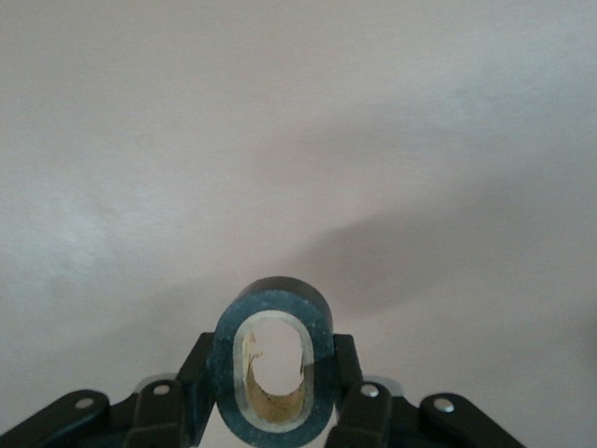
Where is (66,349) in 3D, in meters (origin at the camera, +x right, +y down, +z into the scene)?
(-0.140, 0.076, 0.249)

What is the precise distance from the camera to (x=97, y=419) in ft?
0.348

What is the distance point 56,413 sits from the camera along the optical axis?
0.105 metres

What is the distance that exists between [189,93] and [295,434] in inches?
7.37

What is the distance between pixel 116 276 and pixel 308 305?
15.7 centimetres

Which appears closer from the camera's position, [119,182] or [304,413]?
[304,413]

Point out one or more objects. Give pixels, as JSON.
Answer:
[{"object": "black tape ring", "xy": [277, 302]}]

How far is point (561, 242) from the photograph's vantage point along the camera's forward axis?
257 millimetres

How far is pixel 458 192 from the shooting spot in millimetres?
250

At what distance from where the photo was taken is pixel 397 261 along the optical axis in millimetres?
253

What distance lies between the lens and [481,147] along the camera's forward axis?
0.248 meters

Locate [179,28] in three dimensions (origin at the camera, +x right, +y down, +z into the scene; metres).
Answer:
(-0.068, -0.112, 0.233)

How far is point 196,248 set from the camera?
24.7 centimetres

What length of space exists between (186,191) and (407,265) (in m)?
0.140

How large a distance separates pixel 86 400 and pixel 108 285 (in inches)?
5.87

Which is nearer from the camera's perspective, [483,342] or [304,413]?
[304,413]

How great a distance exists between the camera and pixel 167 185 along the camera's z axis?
0.794 ft

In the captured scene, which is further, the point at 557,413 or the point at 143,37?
the point at 557,413
